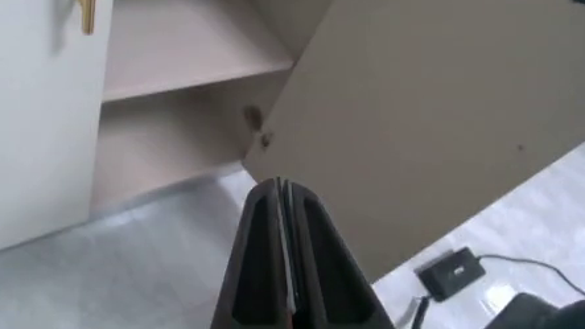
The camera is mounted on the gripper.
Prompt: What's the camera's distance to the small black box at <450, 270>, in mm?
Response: 1221 millimeters

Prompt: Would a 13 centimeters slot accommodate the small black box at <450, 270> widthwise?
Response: yes

